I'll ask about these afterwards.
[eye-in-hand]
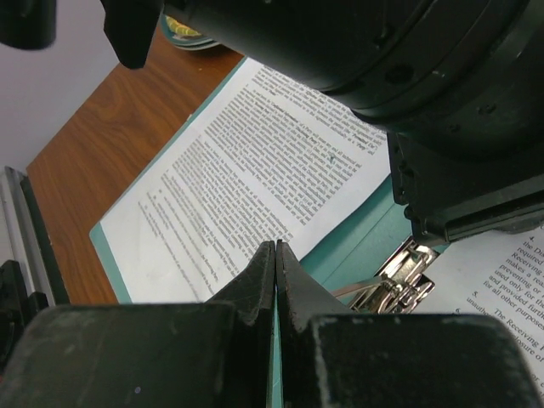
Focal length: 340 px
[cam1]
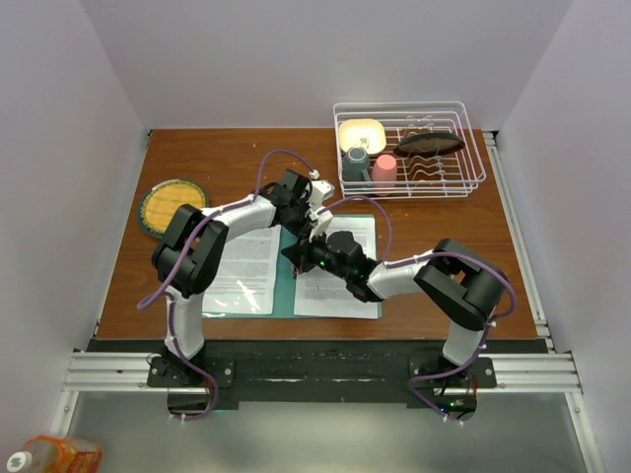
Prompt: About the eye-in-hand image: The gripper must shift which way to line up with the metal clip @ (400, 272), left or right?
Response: Right.

